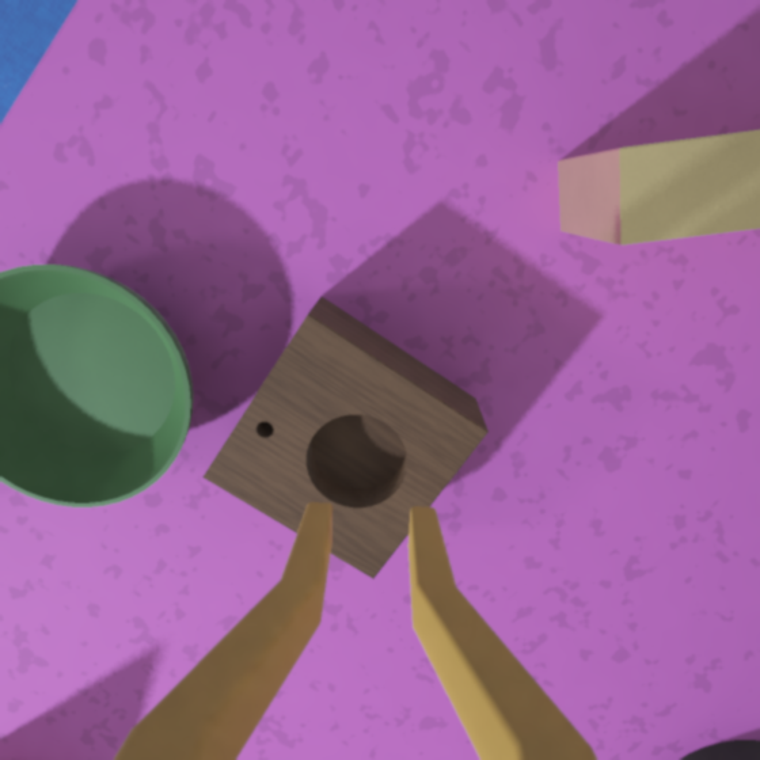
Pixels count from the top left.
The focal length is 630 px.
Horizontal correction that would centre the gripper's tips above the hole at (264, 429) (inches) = 1.7 in
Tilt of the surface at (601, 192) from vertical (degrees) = 0°
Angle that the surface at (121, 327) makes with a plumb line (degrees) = 90°
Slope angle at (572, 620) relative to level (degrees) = 0°
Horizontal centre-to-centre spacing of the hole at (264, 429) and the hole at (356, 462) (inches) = 1.4 in
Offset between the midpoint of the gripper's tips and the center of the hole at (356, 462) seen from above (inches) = 0.9 in
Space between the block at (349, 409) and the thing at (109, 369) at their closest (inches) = 0.5 in
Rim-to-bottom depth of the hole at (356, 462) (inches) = 0.6 in
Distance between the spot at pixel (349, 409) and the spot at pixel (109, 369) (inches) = 4.1 in
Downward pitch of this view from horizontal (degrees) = 73°
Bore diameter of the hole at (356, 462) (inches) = 1.5 in
